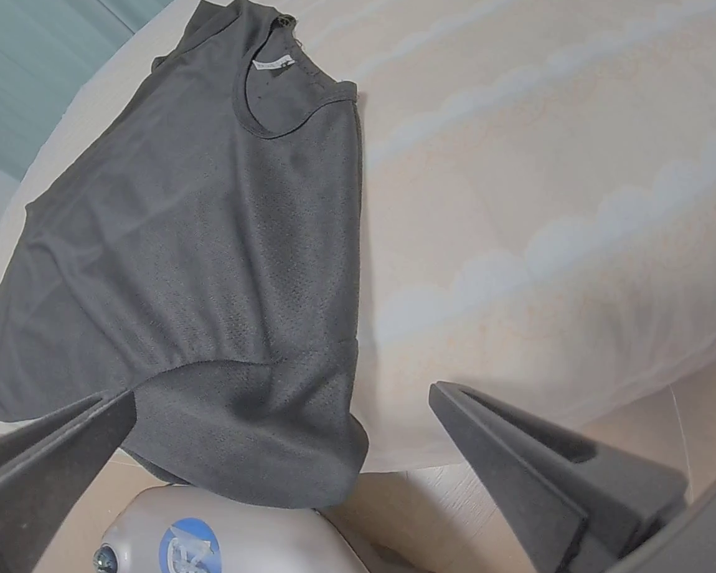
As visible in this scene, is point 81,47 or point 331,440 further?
point 81,47

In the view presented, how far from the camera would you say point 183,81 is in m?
0.284

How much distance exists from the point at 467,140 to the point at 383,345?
0.091 metres

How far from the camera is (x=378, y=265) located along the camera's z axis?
0.131 metres

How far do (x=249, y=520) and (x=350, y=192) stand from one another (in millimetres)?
307

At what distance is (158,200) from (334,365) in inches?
7.64

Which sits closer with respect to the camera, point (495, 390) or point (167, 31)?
point (495, 390)

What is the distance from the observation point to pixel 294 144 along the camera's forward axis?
0.560 feet

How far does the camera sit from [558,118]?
118mm

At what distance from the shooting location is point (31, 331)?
0.786 feet

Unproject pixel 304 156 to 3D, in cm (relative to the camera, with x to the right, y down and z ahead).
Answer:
(-2.7, -7.0, 16.4)

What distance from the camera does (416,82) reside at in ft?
0.512

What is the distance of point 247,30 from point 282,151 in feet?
0.704

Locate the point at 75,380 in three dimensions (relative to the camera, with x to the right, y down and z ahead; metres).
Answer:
(-0.221, 0.089, 0.197)

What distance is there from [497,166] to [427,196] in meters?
0.031

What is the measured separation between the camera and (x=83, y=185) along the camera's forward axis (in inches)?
12.12

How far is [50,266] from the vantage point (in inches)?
10.52

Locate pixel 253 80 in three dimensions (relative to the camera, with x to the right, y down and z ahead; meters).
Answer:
(-0.081, -0.171, 0.224)

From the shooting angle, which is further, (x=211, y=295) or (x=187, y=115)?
(x=187, y=115)

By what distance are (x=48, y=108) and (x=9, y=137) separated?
1.541 feet

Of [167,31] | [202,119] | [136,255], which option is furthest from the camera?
[167,31]

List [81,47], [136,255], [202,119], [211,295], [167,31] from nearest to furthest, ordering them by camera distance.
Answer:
[211,295]
[136,255]
[202,119]
[167,31]
[81,47]

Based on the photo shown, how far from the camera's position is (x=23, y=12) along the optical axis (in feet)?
2.109
